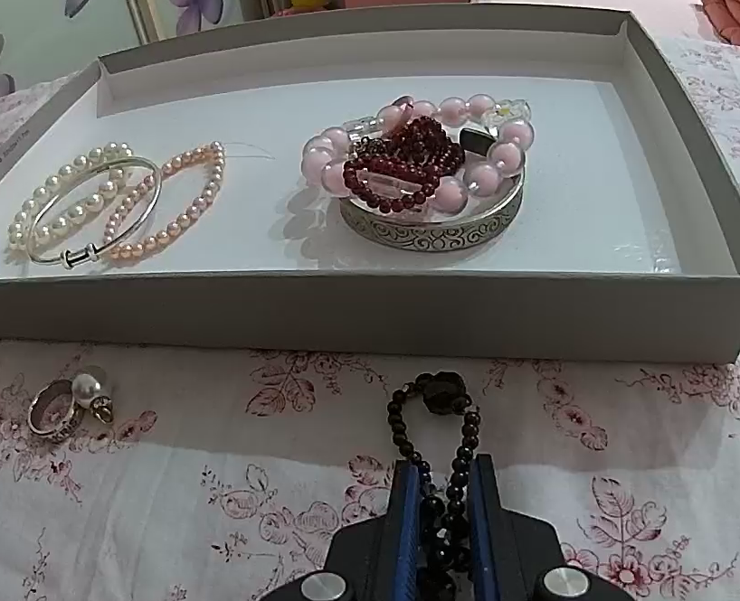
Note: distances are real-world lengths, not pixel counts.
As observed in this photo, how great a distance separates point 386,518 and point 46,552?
4.15 inches

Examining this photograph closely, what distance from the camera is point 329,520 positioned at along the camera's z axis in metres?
0.124

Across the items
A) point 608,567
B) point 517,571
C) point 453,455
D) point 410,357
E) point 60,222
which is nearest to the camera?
point 517,571

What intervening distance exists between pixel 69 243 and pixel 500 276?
0.193 m

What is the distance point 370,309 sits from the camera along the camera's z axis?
0.450 feet

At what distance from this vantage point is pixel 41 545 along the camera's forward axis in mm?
128

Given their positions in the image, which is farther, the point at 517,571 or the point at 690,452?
the point at 690,452

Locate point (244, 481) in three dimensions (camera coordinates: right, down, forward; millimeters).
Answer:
(-33, 45, 135)

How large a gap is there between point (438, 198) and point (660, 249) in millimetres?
75

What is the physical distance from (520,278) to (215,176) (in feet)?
0.494

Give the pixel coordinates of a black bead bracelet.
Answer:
(434,458)

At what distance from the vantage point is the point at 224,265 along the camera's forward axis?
19.2 centimetres

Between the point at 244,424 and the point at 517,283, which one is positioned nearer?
the point at 517,283

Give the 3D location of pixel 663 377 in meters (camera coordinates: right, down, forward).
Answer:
(0.078, 0.020, 0.134)

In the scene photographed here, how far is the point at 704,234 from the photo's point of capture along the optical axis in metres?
0.151

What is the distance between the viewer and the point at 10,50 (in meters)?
0.946

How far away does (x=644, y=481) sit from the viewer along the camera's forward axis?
116 millimetres

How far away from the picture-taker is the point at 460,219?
0.173 meters
